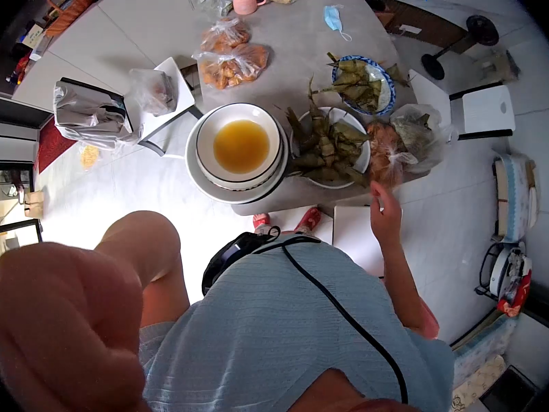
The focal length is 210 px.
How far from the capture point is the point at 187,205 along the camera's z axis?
141.9cm

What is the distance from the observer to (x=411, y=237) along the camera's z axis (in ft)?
4.78

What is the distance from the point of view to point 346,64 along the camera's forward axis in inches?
21.53

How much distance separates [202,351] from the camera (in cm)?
16.2

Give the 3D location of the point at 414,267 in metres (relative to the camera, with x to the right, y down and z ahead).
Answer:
(1.188, 0.510, 1.465)

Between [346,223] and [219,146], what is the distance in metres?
0.74

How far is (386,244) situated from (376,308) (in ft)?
0.62

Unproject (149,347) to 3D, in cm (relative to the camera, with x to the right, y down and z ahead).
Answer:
(-12.1, 13.5, 14.3)

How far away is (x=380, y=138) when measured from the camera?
22.46 inches

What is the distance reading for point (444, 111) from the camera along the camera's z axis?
1.09m

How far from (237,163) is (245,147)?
44 millimetres

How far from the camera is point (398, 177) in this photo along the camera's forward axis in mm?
588

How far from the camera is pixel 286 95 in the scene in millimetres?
603

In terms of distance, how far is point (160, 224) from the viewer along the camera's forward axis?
0.704ft

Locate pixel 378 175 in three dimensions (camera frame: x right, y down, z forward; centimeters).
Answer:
(31.0, -9.4, 57.5)

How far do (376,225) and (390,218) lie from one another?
0.03 metres
